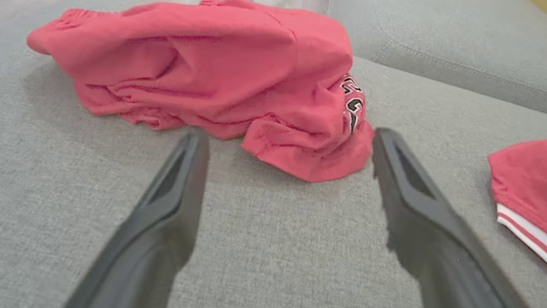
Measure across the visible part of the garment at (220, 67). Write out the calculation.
Actual size ≈ 23.6 cm
Opposite edges: (59, 17), (365, 113)
Apparent size = sqrt((365 - 59)^2 + (113 - 17)^2) = 321 px
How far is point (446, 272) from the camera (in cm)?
6.8
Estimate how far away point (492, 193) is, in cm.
30.7
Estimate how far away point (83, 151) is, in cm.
24.6
